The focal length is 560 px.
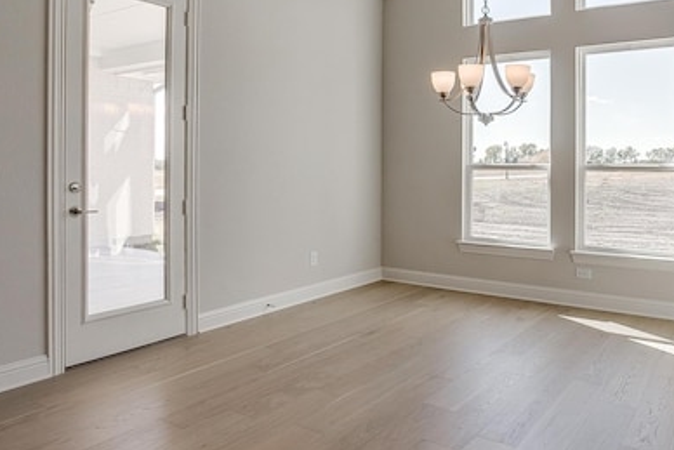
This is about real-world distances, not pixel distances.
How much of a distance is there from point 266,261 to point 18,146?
207 centimetres

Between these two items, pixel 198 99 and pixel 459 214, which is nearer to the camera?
pixel 198 99

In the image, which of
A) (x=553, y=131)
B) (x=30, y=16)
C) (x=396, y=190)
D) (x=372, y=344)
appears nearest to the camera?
(x=30, y=16)

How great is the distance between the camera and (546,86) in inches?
193

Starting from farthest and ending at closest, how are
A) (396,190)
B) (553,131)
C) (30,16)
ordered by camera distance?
(396,190)
(553,131)
(30,16)

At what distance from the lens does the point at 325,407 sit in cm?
296

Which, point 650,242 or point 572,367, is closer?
point 572,367

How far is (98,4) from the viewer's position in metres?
3.64

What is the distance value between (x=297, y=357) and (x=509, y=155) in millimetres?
2840

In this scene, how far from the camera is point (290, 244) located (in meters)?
5.08

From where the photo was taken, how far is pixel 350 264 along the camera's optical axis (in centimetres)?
576

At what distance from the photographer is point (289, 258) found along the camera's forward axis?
16.7 ft

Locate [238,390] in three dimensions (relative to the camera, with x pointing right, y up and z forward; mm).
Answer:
(-524, -906, 3247)

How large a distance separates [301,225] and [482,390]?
2.55 metres

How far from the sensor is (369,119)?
5848 mm

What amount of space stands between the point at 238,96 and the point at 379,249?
2422mm

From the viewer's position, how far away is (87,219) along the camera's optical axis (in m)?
3.69

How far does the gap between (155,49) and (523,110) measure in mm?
3224

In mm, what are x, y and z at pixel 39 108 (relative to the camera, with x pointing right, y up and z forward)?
(-1689, 679, 3413)

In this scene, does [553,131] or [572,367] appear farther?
[553,131]

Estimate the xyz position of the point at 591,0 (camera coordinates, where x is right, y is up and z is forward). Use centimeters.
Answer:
(224, 197, 455)

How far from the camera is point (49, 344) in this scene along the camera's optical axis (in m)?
3.56

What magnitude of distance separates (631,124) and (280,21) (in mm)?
3148
